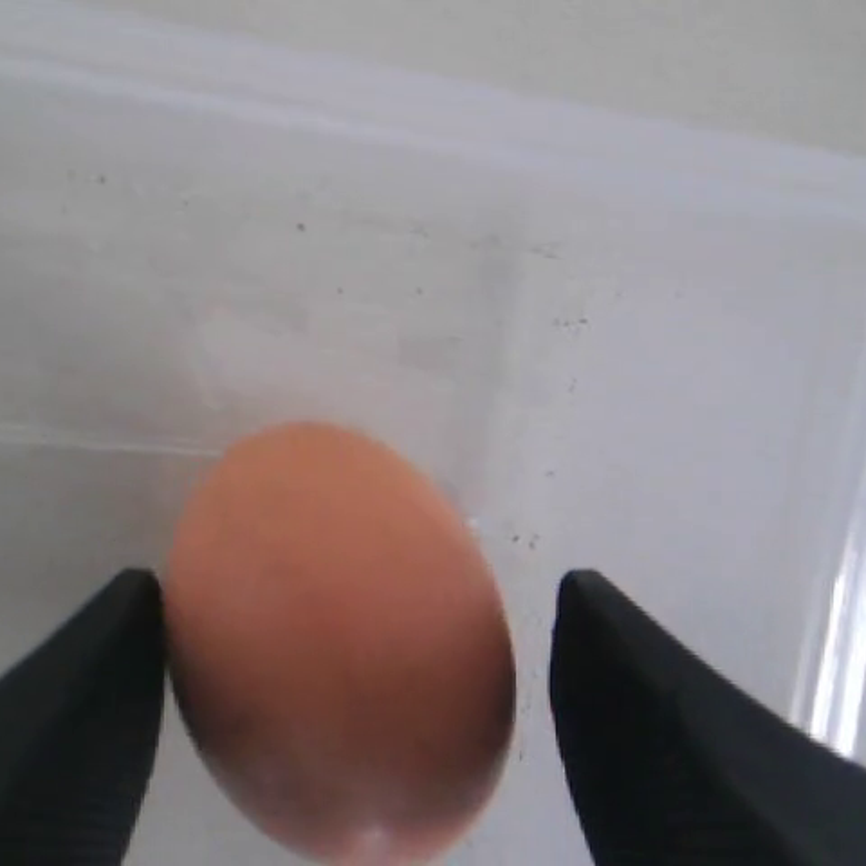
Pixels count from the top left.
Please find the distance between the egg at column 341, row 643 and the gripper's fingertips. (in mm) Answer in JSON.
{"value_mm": 25}

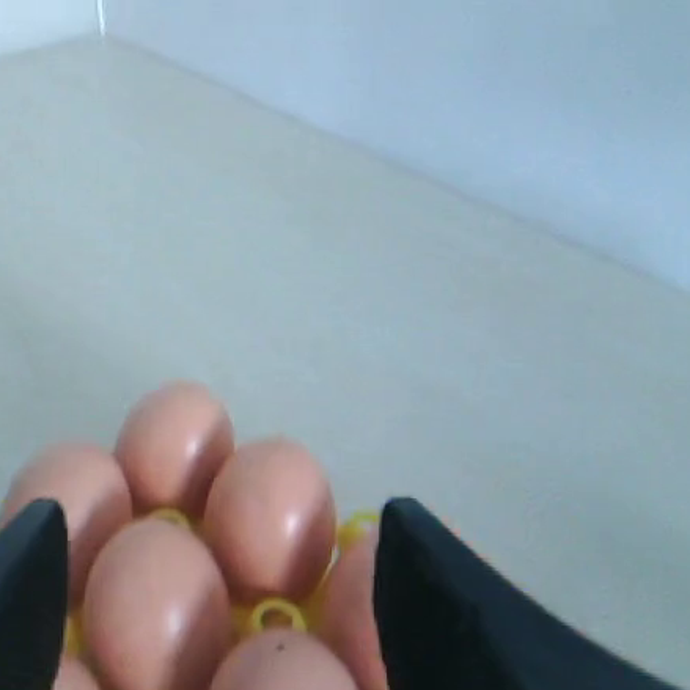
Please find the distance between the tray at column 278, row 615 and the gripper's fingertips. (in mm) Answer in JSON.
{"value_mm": 117}

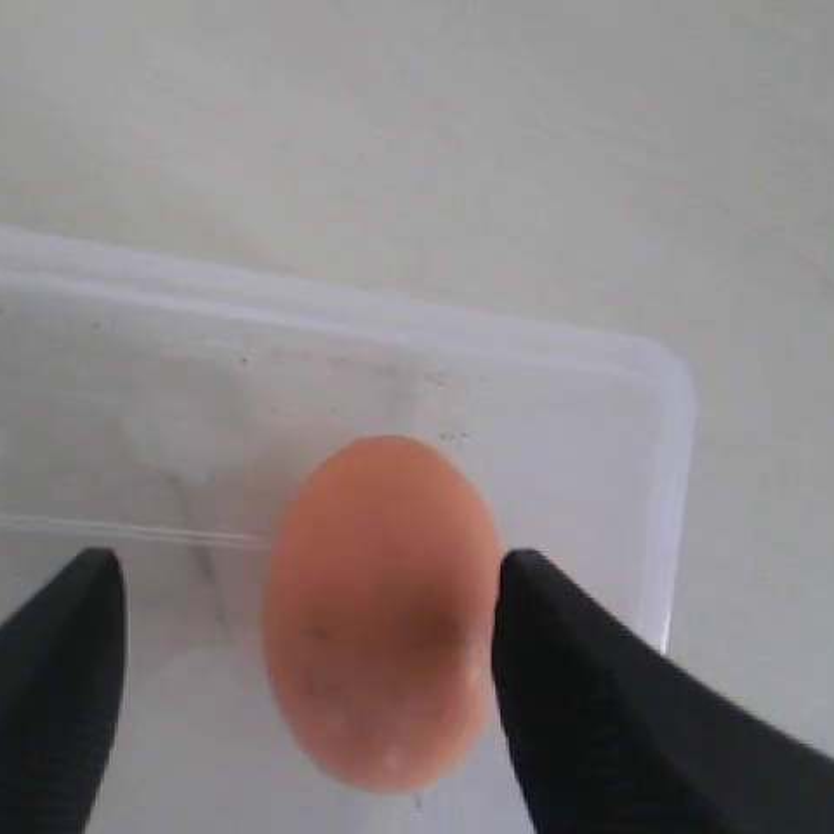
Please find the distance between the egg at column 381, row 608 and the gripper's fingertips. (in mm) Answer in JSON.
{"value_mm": 14}

